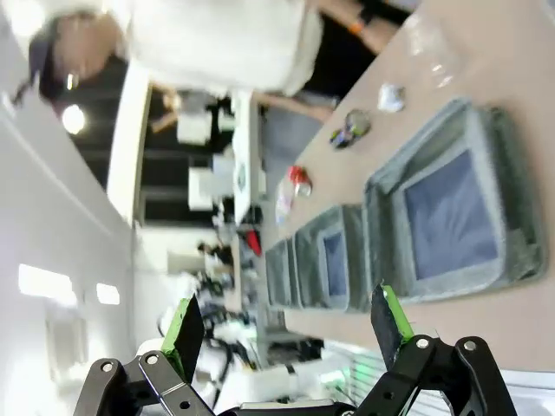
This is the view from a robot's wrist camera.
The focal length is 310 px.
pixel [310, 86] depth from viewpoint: 864 millimeters
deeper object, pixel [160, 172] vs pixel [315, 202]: pixel [160, 172]
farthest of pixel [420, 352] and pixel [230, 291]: pixel [230, 291]
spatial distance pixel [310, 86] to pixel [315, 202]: 347 millimeters
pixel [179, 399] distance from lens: 75 millimeters
